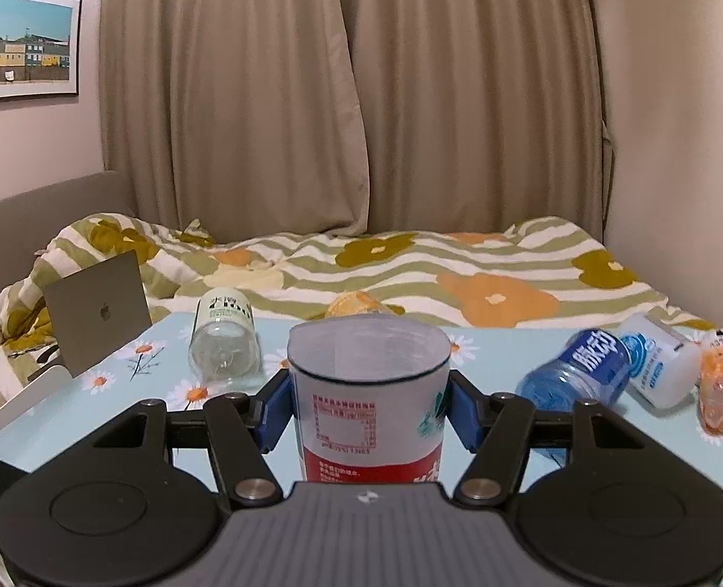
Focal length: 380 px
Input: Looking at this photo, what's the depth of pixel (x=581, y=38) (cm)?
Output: 100.3 cm
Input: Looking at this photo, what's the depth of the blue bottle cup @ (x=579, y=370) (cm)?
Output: 20.2 cm
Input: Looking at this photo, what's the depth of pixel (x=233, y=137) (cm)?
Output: 150.6 cm
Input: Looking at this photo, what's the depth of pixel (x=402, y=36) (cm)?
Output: 123.4 cm
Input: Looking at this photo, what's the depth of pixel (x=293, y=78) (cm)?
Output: 131.7 cm
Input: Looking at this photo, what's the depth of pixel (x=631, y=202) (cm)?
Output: 101.3 cm
